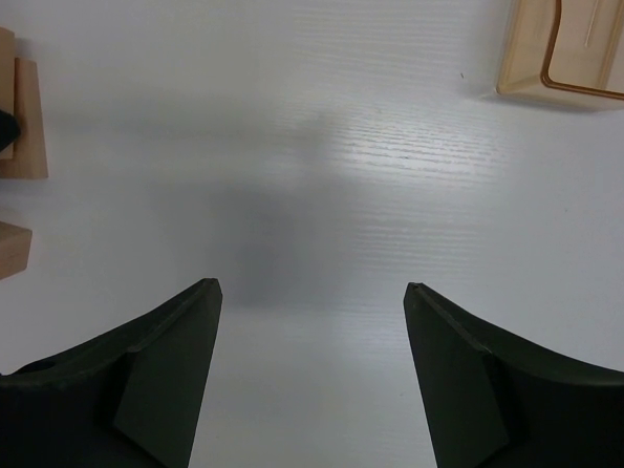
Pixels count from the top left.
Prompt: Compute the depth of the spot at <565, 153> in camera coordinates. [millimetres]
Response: 272 millimetres.

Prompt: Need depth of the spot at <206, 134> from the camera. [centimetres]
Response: 27.1 centimetres.

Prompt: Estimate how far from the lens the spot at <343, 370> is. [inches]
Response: 12.0 inches.

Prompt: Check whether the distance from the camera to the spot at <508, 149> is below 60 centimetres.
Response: Yes.

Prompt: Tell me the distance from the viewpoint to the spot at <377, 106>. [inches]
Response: 10.5 inches.

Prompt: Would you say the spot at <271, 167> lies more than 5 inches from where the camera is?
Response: Yes.

